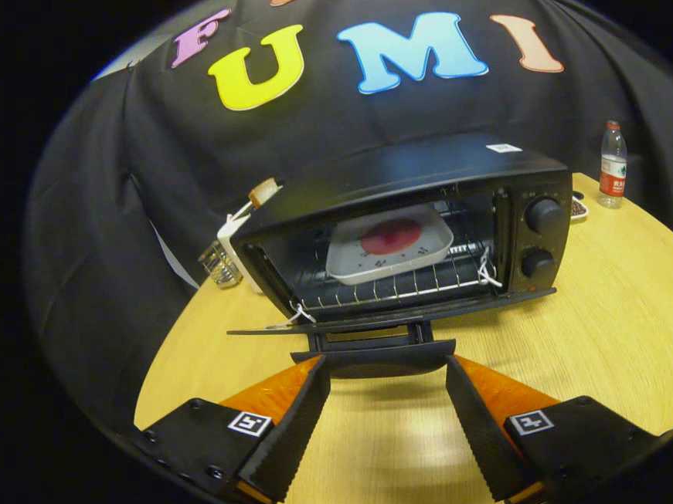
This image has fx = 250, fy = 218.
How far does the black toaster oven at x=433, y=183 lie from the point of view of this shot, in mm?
Estimated at 165 millimeters.
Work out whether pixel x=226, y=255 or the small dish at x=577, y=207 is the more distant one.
Pixel x=226, y=255 is farther.
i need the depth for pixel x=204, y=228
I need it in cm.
Close to 84.8 centimeters.
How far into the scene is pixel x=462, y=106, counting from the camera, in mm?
510 millimeters.
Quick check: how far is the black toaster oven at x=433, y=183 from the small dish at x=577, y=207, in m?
They're about 0.406 meters apart.
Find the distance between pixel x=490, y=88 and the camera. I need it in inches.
Around 17.8 inches.
